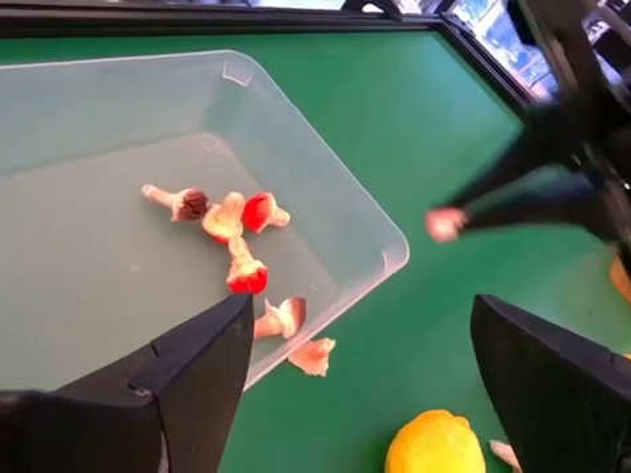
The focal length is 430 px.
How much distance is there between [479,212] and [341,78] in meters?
0.323

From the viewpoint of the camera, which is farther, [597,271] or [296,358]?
[597,271]

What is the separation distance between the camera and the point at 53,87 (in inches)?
8.61

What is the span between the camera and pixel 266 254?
290mm

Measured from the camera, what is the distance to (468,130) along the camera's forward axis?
0.568 metres

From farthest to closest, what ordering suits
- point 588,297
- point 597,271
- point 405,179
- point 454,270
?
point 597,271
point 588,297
point 405,179
point 454,270

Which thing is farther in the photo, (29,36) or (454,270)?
(454,270)

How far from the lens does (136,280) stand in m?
0.236

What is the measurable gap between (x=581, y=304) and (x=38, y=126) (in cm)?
51.9

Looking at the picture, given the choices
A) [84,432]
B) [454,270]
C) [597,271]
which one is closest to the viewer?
[84,432]

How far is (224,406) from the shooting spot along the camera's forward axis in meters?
0.088

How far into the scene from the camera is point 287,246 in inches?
11.91

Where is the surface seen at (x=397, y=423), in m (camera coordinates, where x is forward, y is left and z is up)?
(0.267, -0.052, -0.118)

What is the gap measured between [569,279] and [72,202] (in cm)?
49.4

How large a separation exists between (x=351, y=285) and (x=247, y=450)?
12.8cm

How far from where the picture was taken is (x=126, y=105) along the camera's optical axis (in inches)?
10.37

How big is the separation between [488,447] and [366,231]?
0.564 ft

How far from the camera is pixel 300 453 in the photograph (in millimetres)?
228

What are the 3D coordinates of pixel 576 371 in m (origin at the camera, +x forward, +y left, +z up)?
(0.064, -0.040, -0.020)

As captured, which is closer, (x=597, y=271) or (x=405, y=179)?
(x=405, y=179)

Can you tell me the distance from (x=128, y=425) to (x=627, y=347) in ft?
1.825

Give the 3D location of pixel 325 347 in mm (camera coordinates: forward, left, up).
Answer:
(258, -6, -67)

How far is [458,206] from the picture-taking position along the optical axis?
0.685 ft
